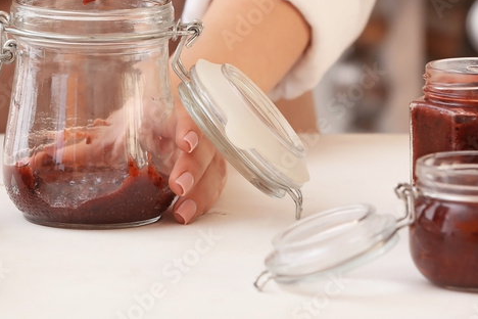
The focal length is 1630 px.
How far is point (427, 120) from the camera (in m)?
0.828
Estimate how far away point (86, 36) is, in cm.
83.7
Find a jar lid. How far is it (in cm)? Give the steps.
Position in the image: (245, 129)
Opposite edges: (192, 67), (300, 215)
Apparent span = √((300 − 192)² + (215 − 67)²) = 183 px
Physical span ≈ 9.3 cm
Depth = focal length × physical span ÷ apparent span = 1630 × 9.3 ÷ 183 = 82.8 cm
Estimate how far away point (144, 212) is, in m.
0.838
